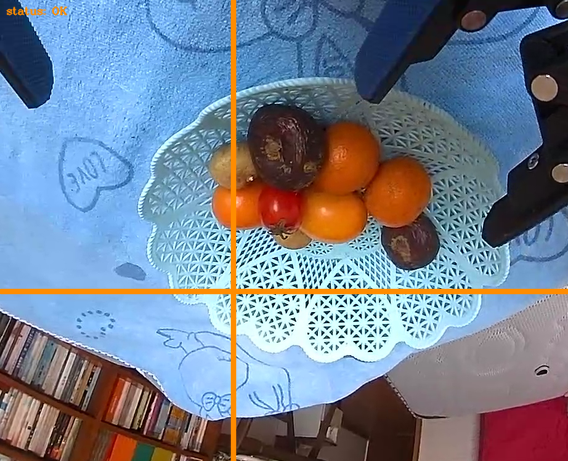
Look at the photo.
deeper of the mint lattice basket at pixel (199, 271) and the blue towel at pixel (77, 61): The mint lattice basket.
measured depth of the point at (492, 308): 0.262 meters.
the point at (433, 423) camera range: 3.079 meters.
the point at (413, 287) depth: 0.263 meters.
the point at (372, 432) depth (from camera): 4.530 meters.
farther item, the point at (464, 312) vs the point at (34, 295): The point at (34, 295).
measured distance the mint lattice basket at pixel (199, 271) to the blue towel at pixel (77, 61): 0.165 meters.
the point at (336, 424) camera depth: 3.132 meters.
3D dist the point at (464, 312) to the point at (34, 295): 0.483 meters.
